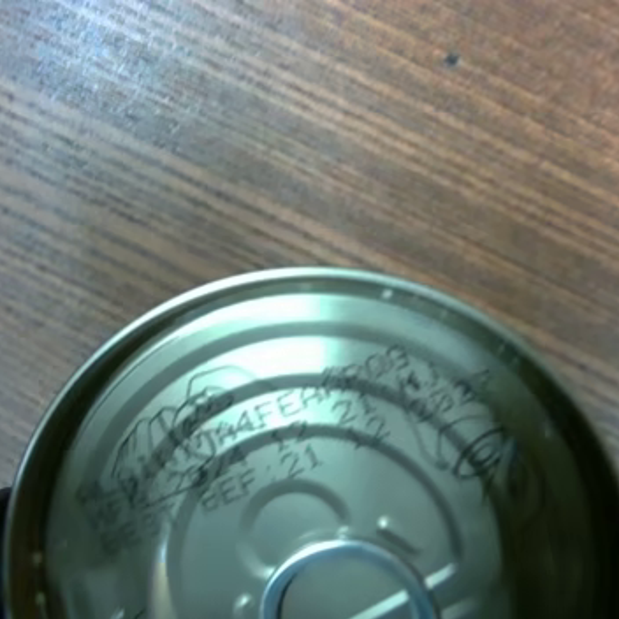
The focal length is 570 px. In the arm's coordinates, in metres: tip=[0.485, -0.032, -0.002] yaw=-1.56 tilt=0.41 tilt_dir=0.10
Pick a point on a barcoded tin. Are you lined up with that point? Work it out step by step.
Barcoded tin: pixel (317, 465)
Going straight down, the gripper lands at: (315, 519)
Error right in the image ~ 0.001 m
Error up in the image ~ 0.016 m
Image right, in the arm's axes = (cos(yaw), sin(yaw)) = (cos(-1.56), sin(-1.56)) = (0.011, -1.000)
Image up, in the arm's axes = (-sin(yaw), cos(yaw)) = (1.000, 0.011)
Move = error right * image right + error up * image up = 0.001 * (0.011, -1.000) + 0.016 * (1.000, 0.011) = (0.016, -0.001) m
Target = tip + move = (0.485, -0.032) + (0.016, -0.001) = (0.501, -0.033) m
Distance to move = sqrt(0.016**2 + (-0.001)**2) = 0.016 m
Lined up (within 0.02 m)? 0.016 < 0.02, so yes
